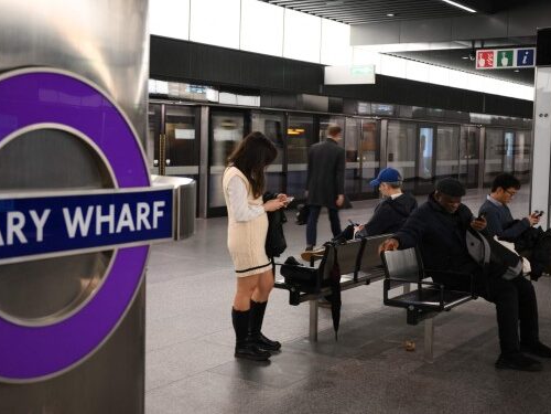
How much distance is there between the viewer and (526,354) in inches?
243

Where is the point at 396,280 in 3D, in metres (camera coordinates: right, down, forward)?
(0.91, 0.56, 6.13)

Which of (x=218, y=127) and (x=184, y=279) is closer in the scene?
(x=184, y=279)

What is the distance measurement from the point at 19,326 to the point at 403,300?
4.48 m

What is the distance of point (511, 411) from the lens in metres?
4.89

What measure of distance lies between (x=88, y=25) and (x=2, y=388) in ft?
2.61

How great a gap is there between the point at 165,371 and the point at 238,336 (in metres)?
0.66

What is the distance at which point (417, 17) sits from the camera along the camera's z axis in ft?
55.9

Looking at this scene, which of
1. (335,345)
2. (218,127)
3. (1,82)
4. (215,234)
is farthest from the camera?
(218,127)

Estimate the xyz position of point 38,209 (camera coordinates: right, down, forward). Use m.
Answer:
(-0.48, 0.00, 1.60)

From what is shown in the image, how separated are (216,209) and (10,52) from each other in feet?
46.8

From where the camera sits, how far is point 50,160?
66.2 inches

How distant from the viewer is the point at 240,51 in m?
15.2

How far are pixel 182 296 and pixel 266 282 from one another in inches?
93.1

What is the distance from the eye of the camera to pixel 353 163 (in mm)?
20806

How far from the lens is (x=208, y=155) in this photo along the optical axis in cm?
1536

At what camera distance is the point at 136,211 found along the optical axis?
1839 millimetres

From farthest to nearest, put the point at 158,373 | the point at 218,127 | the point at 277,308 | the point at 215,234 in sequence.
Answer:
the point at 218,127
the point at 215,234
the point at 277,308
the point at 158,373

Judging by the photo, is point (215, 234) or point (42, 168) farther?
point (215, 234)

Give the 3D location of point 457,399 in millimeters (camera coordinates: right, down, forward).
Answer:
(1130, 1190, 5075)

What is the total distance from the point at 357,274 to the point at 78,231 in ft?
17.1

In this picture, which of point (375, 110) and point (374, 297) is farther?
point (375, 110)

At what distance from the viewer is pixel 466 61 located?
2226 centimetres
